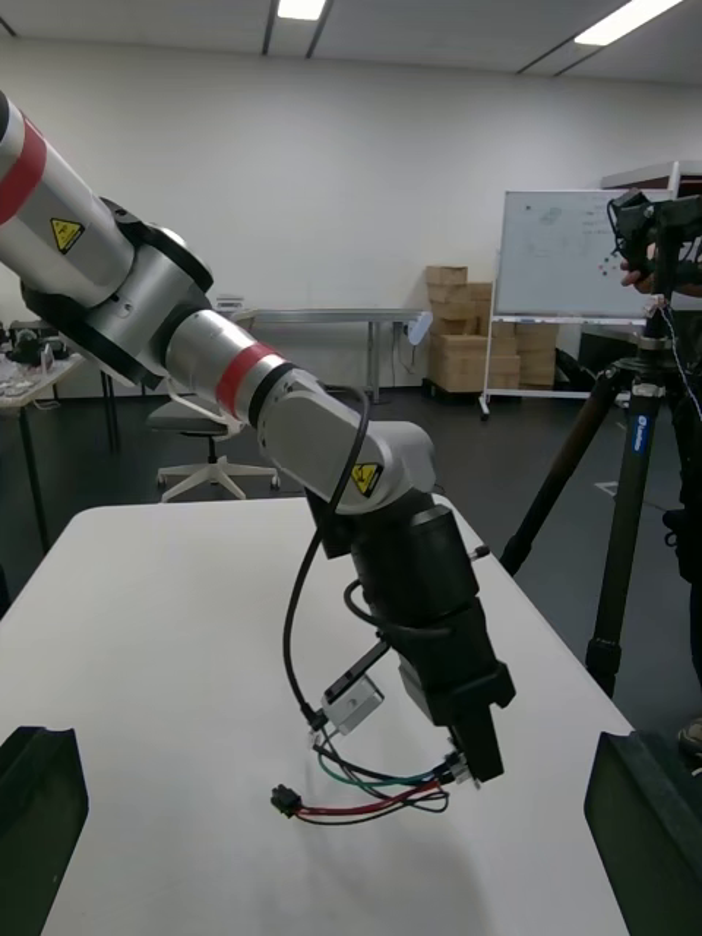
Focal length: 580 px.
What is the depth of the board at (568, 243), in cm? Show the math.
Real span ≈ 83.3 cm
Opposite edges: (568, 192), (568, 315)
Apparent span = 315 − 192 = 123 px
Distance from the camera = focal length × real span / apparent span = 580 × 83.3 / 123 = 392.8 cm
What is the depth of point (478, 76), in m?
4.331
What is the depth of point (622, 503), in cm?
93.8
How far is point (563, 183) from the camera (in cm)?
466.6
